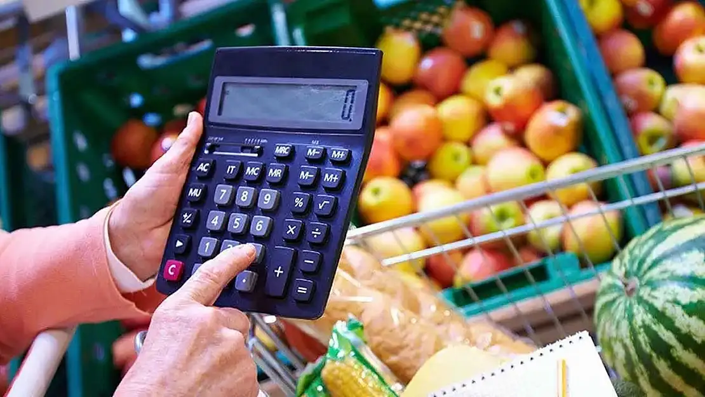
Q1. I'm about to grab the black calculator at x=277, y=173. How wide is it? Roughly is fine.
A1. 112 mm

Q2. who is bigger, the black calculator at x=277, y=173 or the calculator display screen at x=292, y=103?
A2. the black calculator

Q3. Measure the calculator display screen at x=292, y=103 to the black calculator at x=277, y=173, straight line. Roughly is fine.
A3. 53 mm

